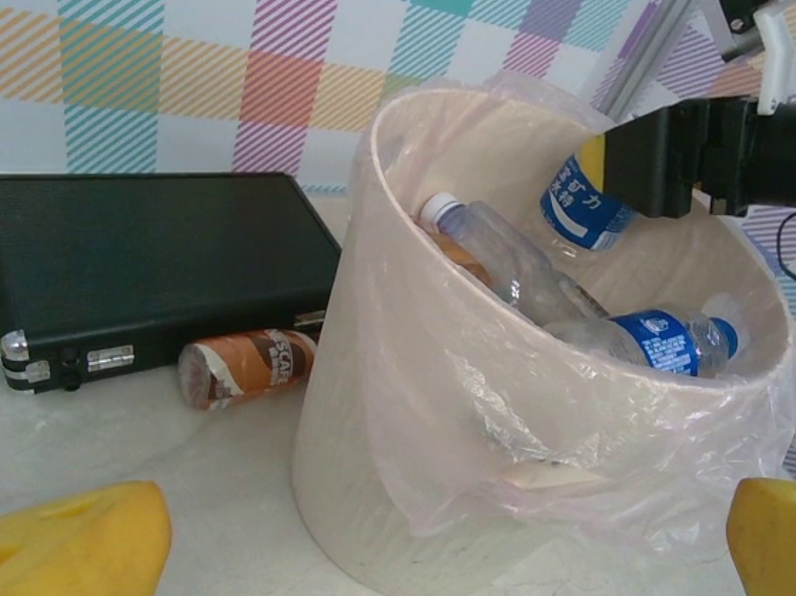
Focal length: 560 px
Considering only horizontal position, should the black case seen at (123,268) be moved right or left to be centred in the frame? Right
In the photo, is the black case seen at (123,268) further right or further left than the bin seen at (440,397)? Left
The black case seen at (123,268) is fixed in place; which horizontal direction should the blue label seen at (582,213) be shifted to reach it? Left
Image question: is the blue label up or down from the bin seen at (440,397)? Up
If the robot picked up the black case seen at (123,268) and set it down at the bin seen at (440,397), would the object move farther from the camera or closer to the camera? Closer
